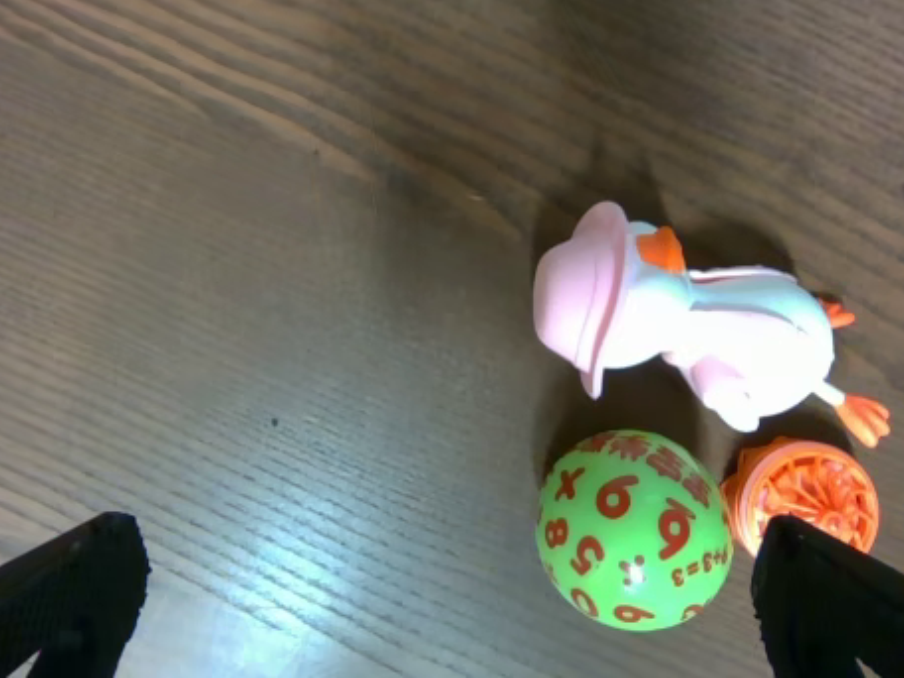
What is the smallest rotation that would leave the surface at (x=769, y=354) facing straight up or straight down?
23 deg
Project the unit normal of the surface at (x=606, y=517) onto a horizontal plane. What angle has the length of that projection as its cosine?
53 deg
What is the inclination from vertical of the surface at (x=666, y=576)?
81 deg
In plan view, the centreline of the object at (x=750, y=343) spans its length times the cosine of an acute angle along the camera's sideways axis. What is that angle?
21 deg
